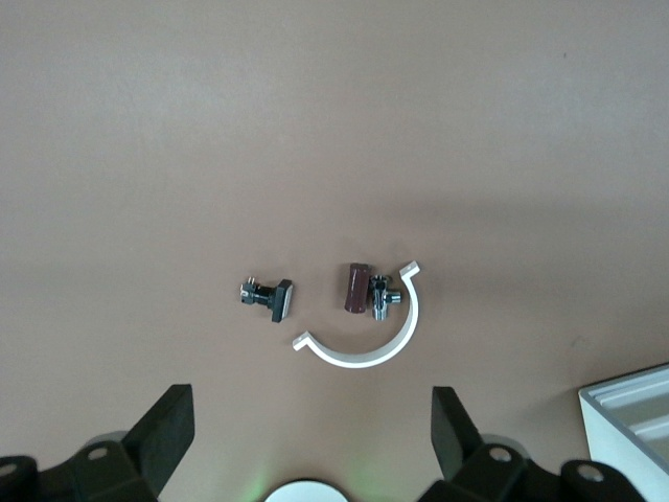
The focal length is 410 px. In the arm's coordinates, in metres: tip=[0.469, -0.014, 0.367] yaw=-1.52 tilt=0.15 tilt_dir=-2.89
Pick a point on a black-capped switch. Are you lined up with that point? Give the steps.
Black-capped switch: pixel (268, 298)
Where the gripper would land: (320, 237)
Gap right in the picture ~ -0.070 m
Gap up in the picture ~ -0.074 m
Picture right, in the arm's axes = (cos(yaw), sin(yaw)) = (cos(-1.52), sin(-1.52)) = (0.051, -0.999)
Picture up, in the arm's axes = (-sin(yaw), cos(yaw)) = (0.999, 0.051)
Move = gap right * picture right + gap up * picture up = -0.070 * (0.051, -0.999) + (-0.074) * (0.999, 0.051) = (-0.077, 0.066) m
New position = tip + move = (0.469, -0.014) + (-0.077, 0.066) = (0.392, 0.052) m
Length of the move = sqrt((-0.077)**2 + 0.066**2) = 0.101 m
Lined up (within 0.02 m)? 0.101 >= 0.02, so no
